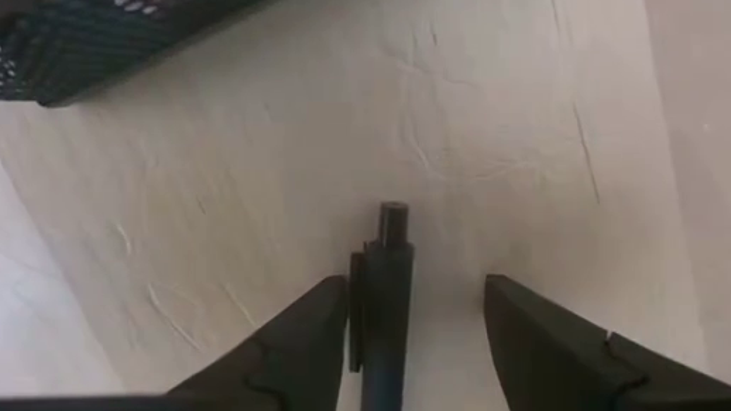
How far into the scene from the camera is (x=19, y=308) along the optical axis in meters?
0.105

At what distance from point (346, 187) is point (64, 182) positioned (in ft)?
0.199

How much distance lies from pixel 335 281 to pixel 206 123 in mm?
42

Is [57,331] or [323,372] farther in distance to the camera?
[57,331]

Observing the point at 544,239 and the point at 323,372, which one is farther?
the point at 544,239

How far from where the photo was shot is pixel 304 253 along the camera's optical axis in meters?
0.102

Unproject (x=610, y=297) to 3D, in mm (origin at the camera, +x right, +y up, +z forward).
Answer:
(57, -21, 104)

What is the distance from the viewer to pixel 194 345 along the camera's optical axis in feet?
0.351

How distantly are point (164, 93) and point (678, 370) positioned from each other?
0.332 feet

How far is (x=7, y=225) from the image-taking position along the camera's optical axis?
101 mm

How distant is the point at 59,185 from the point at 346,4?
72 millimetres

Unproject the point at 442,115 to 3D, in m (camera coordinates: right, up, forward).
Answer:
(0.016, 0.019, 0.095)

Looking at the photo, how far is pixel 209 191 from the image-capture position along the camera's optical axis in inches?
3.89

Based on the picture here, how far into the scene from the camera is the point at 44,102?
9.2cm

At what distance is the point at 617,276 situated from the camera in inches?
4.03

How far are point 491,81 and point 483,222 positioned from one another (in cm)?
3.0

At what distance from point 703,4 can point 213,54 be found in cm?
9.8

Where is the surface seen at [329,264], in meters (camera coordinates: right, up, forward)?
(-0.008, -0.013, 0.102)

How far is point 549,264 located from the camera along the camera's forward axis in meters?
0.102

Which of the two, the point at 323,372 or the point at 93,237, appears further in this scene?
the point at 93,237

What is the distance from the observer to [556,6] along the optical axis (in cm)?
9.0
